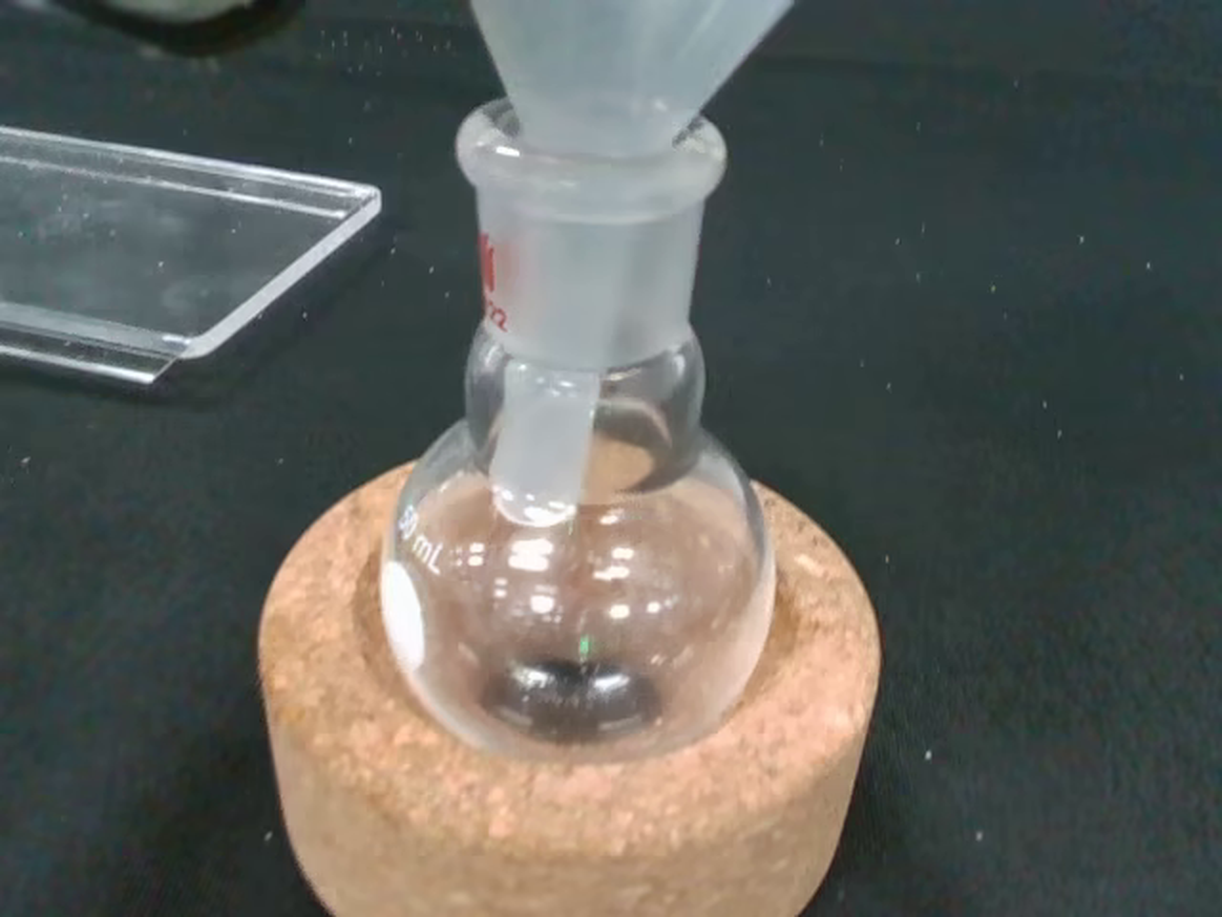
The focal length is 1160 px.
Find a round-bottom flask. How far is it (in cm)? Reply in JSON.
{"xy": [600, 631], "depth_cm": 12.9}
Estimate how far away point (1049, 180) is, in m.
0.382
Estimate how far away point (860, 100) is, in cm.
44.3
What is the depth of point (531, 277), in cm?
11.5
